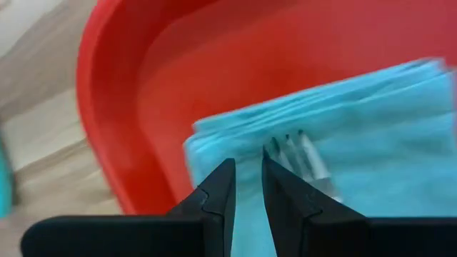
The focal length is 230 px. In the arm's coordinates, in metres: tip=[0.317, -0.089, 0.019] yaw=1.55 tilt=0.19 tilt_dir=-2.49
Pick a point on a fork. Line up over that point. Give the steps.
Fork: at (300, 154)
Going straight down, the gripper lands at: (252, 165)
Offset right in the picture ≈ 0.023 m
Offset up in the picture ≈ 0.006 m
Picture right, in the arm's axes = (cos(yaw), sin(yaw)) = (cos(1.55), sin(1.55)) = (0.021, 1.000)
Picture up, in the arm's axes = (-sin(yaw), cos(yaw)) = (-1.000, 0.021)
Move = offset right * picture right + offset up * picture up = 0.023 * (0.021, 1.000) + 0.006 * (-1.000, 0.021) = (-0.006, 0.023) m
Goal = tip + move = (0.317, -0.089) + (-0.006, 0.023) = (0.311, -0.066) m
Distance to move = sqrt((-0.006)^2 + 0.023^2) = 0.024 m
Lined up already (within 0.02 m)? 0.024 >= 0.02, so no
